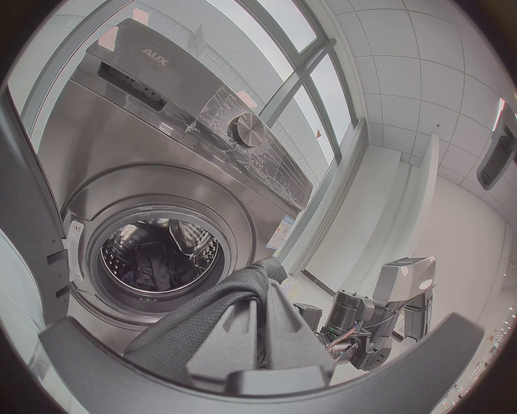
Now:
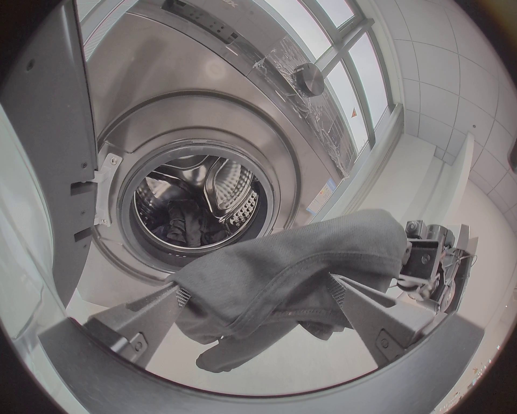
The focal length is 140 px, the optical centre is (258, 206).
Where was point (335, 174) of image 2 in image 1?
[290, 210]
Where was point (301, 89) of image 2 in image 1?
[239, 143]
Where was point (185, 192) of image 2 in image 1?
[151, 234]
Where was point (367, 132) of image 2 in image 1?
[333, 150]
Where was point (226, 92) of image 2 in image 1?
[164, 160]
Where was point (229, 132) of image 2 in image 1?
[174, 195]
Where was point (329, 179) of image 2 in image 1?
[285, 216]
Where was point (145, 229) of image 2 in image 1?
[115, 278]
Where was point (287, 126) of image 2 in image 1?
[229, 180]
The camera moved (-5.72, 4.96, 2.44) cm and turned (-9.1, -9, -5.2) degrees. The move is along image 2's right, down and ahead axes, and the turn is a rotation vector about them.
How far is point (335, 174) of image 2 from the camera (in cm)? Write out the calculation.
Match in image 1: (290, 210)
Lens distortion: too large to triangulate
Depth by eye ≈ 35.2 cm
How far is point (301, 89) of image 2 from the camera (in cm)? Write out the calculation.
Match in image 1: (239, 143)
Lens distortion: too large to triangulate
Depth by eye ≈ 18.1 cm
